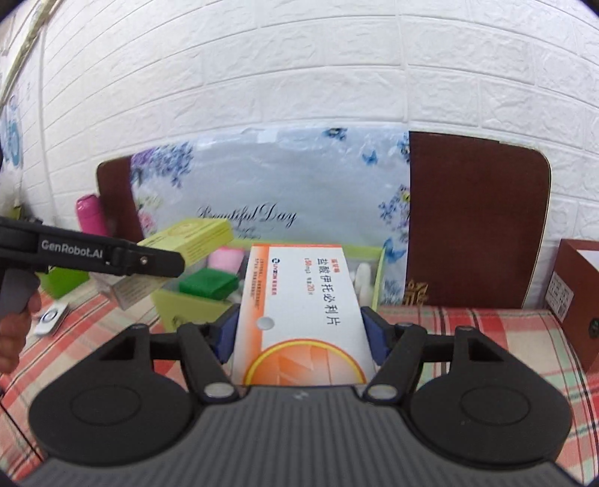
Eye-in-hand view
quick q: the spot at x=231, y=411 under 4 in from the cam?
Yes.

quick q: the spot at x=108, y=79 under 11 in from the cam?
No.

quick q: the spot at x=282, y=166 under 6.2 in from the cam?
No.

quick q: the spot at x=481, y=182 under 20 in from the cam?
Yes.

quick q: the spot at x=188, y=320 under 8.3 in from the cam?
No.

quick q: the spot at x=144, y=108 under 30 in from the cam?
Yes.

